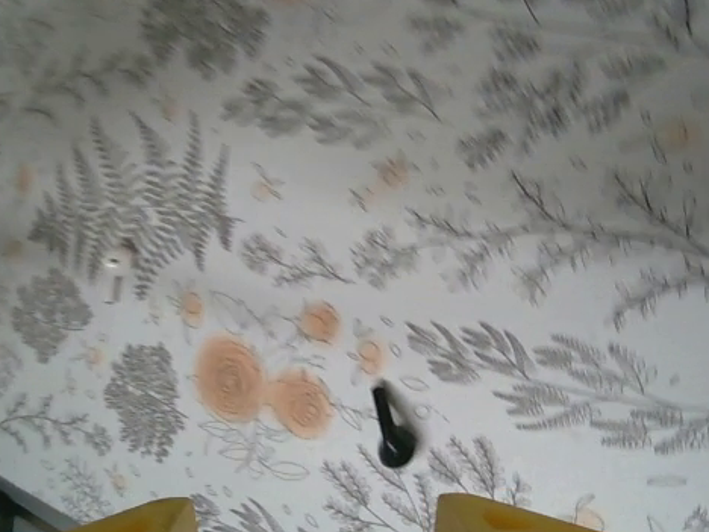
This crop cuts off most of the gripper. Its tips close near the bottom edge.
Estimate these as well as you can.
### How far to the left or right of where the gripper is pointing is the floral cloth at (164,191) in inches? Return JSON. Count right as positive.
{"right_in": -2.9}

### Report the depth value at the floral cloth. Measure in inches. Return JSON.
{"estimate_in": 11.8}

